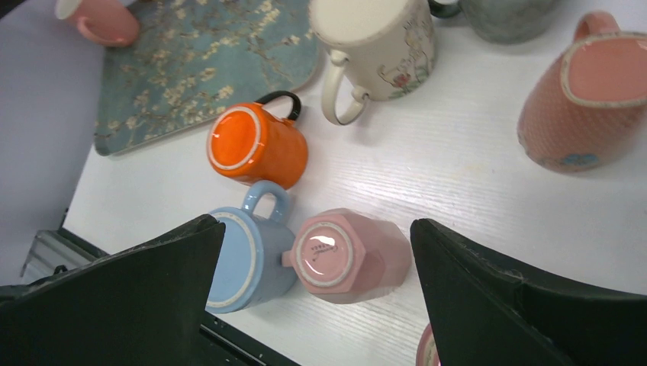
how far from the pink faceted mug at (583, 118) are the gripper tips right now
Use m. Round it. Distance is 0.19 m.
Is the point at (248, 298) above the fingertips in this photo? No.
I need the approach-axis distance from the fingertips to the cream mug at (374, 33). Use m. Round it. 0.18 m forward.
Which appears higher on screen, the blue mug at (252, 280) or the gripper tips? The gripper tips are higher in the picture.
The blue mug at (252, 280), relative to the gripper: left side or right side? I'm going with left.
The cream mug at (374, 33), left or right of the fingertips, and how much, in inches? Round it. That's 2 in to the right.
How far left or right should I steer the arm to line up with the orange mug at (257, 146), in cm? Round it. Roughly 6 cm to the left for the orange mug at (257, 146).
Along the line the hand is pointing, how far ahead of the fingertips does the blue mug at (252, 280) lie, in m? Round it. Something like 0.04 m.
